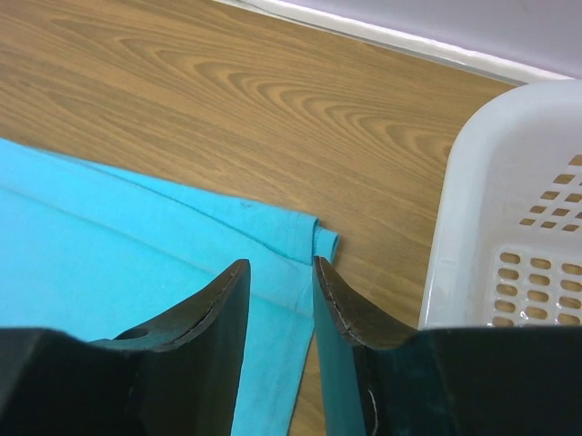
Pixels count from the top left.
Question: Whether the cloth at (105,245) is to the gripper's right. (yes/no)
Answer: No

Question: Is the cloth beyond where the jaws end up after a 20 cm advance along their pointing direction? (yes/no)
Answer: No

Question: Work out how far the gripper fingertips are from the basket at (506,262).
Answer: It's 14.3 cm.

